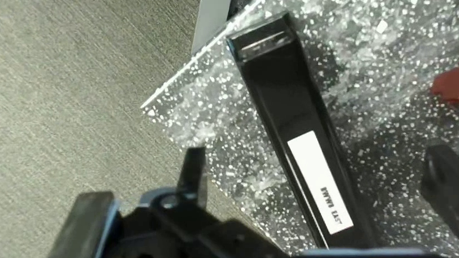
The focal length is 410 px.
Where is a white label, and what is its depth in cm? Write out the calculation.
Location: (304, 146)
Edges: (299, 135), (342, 230)
Size in pixels = √((342 − 299)² + (230 − 135)²) = 104 px
Actual size ≈ 6.1 cm
Distance = focal length × actual size ÷ size in pixels = 410 × 6.1 ÷ 104 = 24.0 cm
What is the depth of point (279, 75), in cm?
21.6
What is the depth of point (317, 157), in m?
0.225
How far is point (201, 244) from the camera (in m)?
0.094
